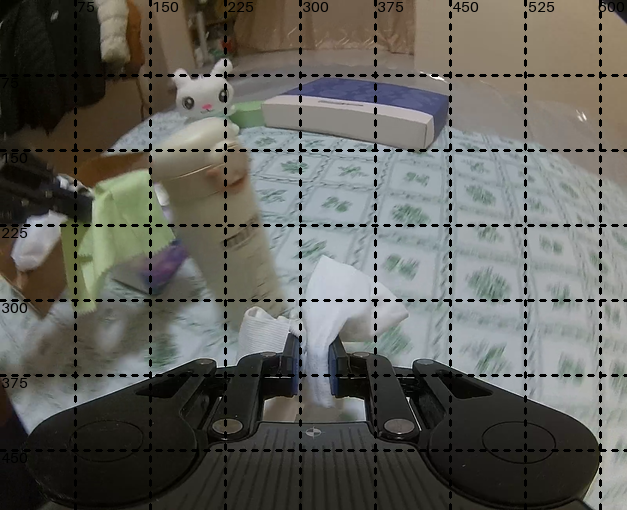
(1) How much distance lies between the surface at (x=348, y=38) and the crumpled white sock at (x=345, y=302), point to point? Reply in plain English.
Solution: Estimated: 83.7 in.
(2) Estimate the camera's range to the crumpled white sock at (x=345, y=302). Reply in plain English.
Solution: The depth is 5.3 in.
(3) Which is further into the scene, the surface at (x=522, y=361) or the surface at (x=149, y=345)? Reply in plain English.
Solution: the surface at (x=149, y=345)
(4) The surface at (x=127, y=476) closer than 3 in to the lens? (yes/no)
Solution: yes
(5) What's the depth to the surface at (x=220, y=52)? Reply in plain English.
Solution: I'd say 62.7 in.
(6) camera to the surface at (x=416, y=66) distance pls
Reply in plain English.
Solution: About 38.7 in from the camera.
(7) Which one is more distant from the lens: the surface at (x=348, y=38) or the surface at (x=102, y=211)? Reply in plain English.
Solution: It would be the surface at (x=348, y=38).
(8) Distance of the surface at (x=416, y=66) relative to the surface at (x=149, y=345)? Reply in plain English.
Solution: The distance is about 53.2 in.
